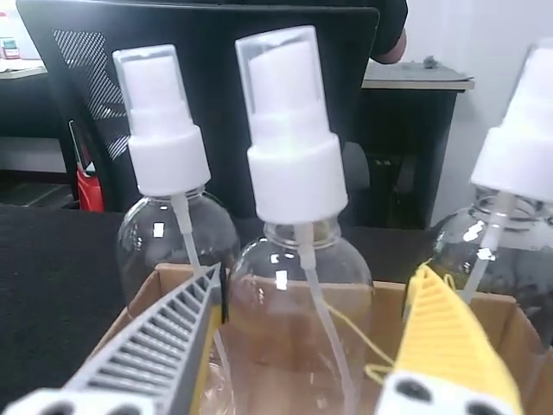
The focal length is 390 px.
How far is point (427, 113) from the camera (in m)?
1.451
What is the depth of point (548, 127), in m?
0.116
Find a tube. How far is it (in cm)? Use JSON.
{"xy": [304, 231], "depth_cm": 11.6}
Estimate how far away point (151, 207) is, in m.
0.143
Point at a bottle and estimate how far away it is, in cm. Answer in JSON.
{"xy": [175, 225], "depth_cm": 14.4}
